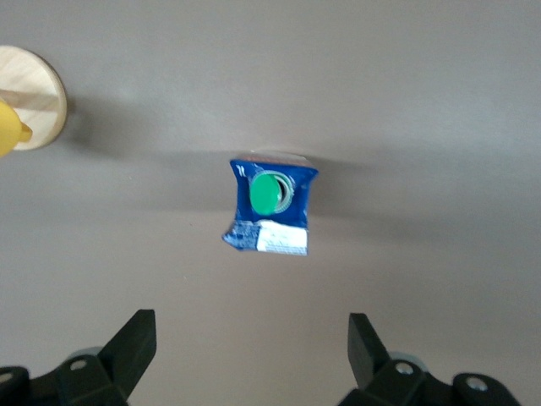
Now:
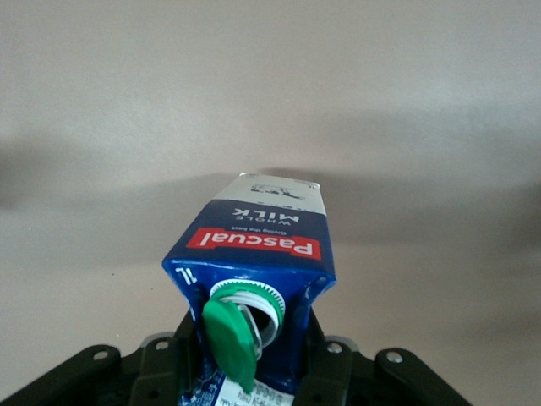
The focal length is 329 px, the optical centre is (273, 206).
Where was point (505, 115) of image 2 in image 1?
[527, 134]
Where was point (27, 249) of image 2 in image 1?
[123, 194]
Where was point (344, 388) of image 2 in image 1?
on the gripper
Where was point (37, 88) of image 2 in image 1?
[159, 64]
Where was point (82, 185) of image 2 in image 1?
[179, 147]
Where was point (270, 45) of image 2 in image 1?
[350, 55]
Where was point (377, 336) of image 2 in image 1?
[400, 305]
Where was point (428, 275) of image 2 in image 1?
[448, 258]
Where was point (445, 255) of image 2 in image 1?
[465, 243]
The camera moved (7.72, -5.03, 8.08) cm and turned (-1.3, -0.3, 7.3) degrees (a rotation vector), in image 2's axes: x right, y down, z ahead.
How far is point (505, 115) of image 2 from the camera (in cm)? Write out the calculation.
Same point in image 1: (527, 134)
Lens distortion: small
Without the rotation = (527, 134) rotated by (1.3, 0.3, -7.3) degrees = (520, 94)
Parallax in y = 94 - 115 = -21 px
Pixels from centre = 94 - 206 = -112 px
Depth = (focal length · move down - pixels from centre · move ahead) / parallax = (329 · (-5.03) - (-112) · 8.08) / (-21) = (-1654.87 - (-904.96)) / (-21) = -749.91 / (-21) = 35.7 cm
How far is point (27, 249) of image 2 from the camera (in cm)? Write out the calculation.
Same point in image 1: (123, 194)
Lens distortion: small
Without the rotation = (123, 194) rotated by (1.3, 0.3, -7.3) degrees = (124, 206)
Parallax in x = 124 - 27 = 97 px
Pixels from centre = 124 - 273 = -149 px
Depth = (focal length · move right - pixels from centre · move ahead) / parallax = (329 · 7.72 - (-149) · 8.08) / 97 = (2539.88 - (-1203.92)) / 97 = 3743.8 / 97 = 38.6 cm
